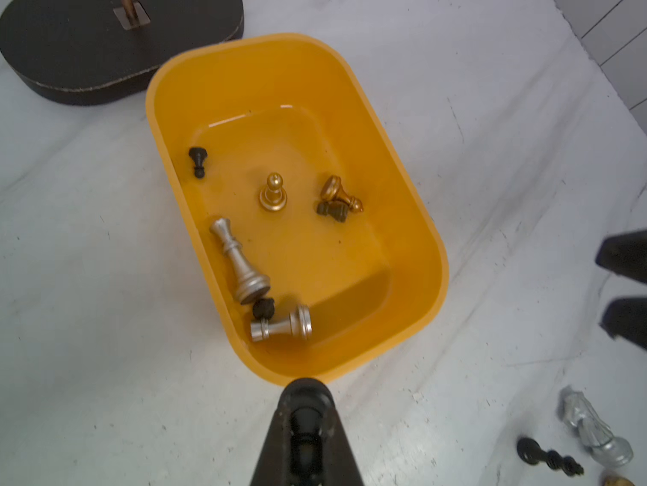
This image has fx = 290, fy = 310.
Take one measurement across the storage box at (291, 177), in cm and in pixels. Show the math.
Physical span ≈ 24.1 cm
Opposite edges: (239, 40), (363, 364)
Apparent span = sqrt((363 - 239)^2 + (364 - 40)^2) = 347 px
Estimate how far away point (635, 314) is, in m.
0.104
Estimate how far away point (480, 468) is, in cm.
23.8
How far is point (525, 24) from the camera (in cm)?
39.3
